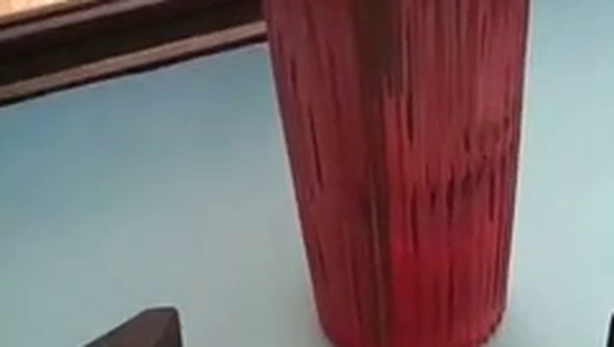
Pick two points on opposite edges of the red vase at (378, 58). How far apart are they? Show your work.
True size ≈ 5.0 cm
Edges: (271, 58), (526, 58)
Size in the image = 526 - 271 = 255 px
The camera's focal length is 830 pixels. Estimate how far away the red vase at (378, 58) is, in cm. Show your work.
Distance from the camera = focal length · true size / size in the image = 830 · 5.0 / 255 = 16.3 cm
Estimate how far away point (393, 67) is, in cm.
15.4
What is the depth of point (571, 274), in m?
0.23
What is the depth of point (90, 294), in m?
0.23
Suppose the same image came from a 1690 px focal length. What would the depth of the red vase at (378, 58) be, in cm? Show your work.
Distance from the camera = focal length · true size / size in the image = 1690 · 5.0 / 255 = 33.1 cm
